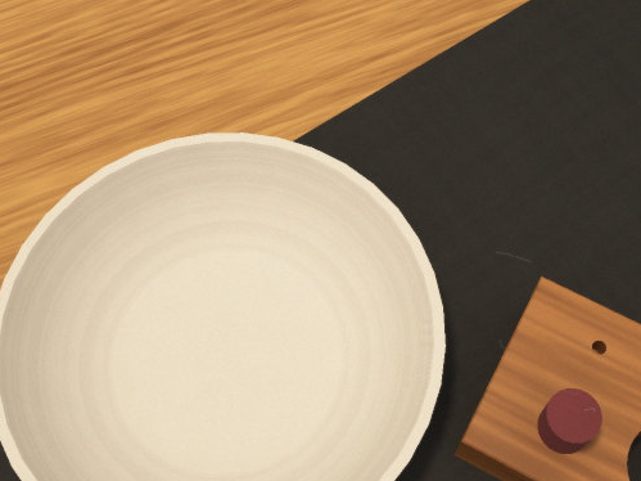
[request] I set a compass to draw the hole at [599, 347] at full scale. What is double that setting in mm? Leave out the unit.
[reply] 4
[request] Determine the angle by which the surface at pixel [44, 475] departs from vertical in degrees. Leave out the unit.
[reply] 28
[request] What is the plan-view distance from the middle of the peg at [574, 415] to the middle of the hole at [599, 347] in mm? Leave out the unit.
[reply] 25
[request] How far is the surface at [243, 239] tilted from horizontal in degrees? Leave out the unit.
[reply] 24
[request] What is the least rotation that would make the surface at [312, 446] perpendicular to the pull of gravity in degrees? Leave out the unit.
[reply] 24
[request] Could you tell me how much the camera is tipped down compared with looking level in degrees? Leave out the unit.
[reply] 66
